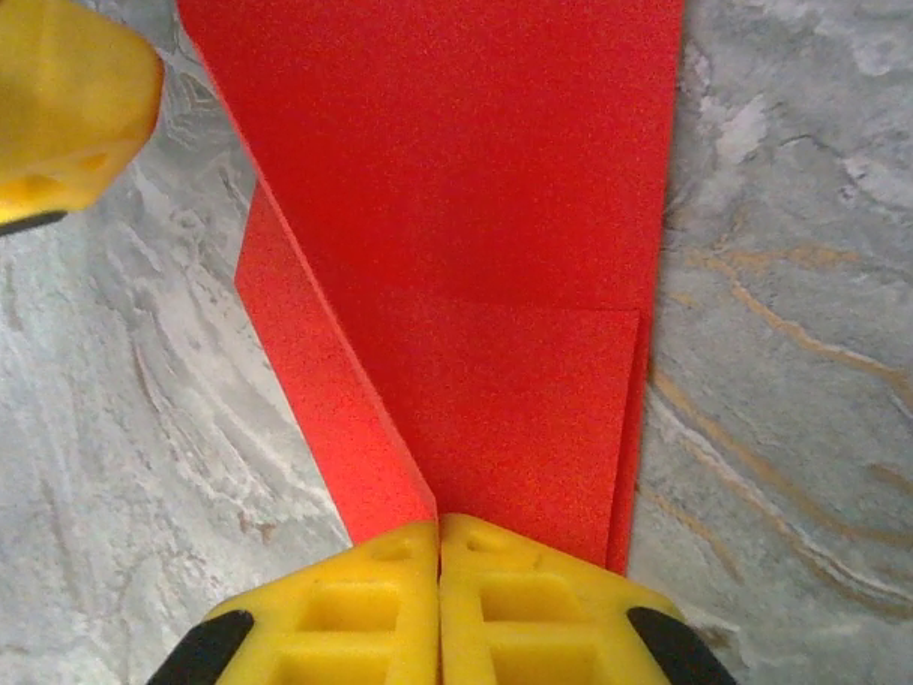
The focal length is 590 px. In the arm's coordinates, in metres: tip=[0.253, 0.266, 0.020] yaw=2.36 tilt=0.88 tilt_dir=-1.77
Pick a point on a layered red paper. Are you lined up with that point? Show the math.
Layered red paper: at (454, 128)
Spot straight below the gripper: (459, 543)
Gap right in the picture ~ 0.005 m
Gap up in the picture ~ 0.073 m
Picture right, in the arm's axes = (cos(yaw), sin(yaw)) = (cos(2.36), sin(2.36)) = (-0.710, 0.704)
Picture up, in the arm's axes = (-sin(yaw), cos(yaw)) = (-0.704, -0.710)
Move = gap right * picture right + gap up * picture up = 0.005 * (-0.710, 0.704) + 0.073 * (-0.704, -0.710) = (-0.055, -0.048) m
Target = tip + move = (0.253, 0.266) + (-0.055, -0.048) = (0.198, 0.218) m
Length of the move = sqrt((-0.055)**2 + (-0.048)**2) = 0.073 m
Lined up (within 0.02 m)? 0.073 >= 0.02, so no
